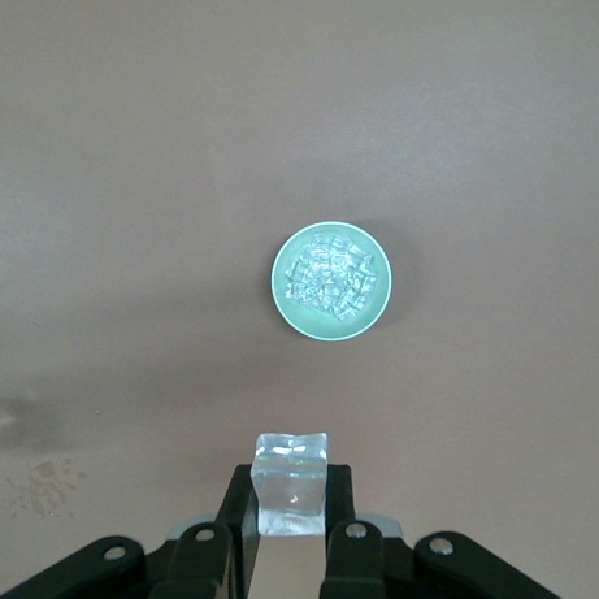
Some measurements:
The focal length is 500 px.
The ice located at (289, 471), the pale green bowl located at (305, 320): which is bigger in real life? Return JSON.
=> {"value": "pale green bowl"}
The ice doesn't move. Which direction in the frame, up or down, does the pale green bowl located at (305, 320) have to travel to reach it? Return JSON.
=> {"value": "down"}
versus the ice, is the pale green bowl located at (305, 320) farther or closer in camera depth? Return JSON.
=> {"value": "farther"}
